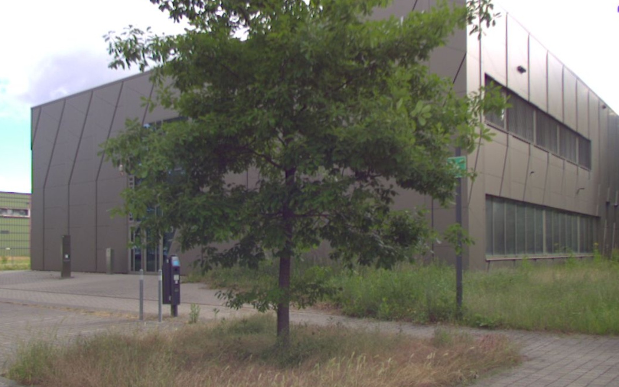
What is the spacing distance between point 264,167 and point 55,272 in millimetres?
28648

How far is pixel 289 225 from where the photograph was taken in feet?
25.7

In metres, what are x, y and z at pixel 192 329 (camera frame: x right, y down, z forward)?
(-2.01, 2.26, 9.81)

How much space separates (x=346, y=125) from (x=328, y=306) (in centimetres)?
816

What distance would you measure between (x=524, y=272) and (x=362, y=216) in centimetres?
1222

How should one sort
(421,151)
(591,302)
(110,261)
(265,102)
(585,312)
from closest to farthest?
(421,151) < (265,102) < (585,312) < (591,302) < (110,261)

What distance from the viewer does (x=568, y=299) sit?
11972 mm

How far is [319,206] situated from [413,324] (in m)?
6.06

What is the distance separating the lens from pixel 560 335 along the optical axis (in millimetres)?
9941

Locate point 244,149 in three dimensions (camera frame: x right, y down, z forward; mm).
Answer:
(-936, -607, 8423)

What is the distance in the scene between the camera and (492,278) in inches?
657

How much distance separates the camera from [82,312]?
46.9ft

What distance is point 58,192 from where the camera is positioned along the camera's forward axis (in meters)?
33.3

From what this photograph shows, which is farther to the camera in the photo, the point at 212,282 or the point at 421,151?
the point at 212,282

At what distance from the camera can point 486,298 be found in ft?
41.5

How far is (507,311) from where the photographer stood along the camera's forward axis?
11.3 metres

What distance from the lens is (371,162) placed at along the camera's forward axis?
21.9 ft

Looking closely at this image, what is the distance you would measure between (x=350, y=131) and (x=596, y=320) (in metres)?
6.35

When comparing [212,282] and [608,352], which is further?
[212,282]

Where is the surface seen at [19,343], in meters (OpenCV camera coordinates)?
(-5.17, 2.59, 9.96)

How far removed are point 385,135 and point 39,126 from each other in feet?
112

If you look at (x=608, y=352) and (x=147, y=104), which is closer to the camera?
(x=147, y=104)

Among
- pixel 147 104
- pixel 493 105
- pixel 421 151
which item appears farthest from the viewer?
pixel 493 105
